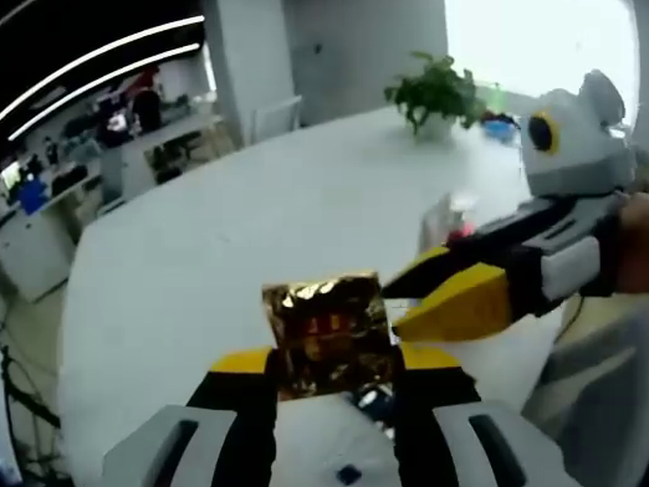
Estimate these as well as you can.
Input: pixel [379, 40] further from lens than the crinkled gold foil sachet at [328, 333]
Output: yes
Input: Not the pixel distance, the real one: how far is the crinkled gold foil sachet at [328, 333] from pixel [378, 52]? Report lengths in inches. Leave out the unit.
Output: 119.3
Input: Tell me the distance from the viewpoint to the white table at [174, 265]. Report lengths in inches. Leave out the unit.
Output: 19.7
Input: How distant is the white table at [174, 265] from pixel [357, 298]? Report lengths in inches. Leave out the unit.
Output: 19.8
Input: Next: pixel [267, 118] or pixel [378, 52], which is closer to the camera?
Output: pixel [267, 118]
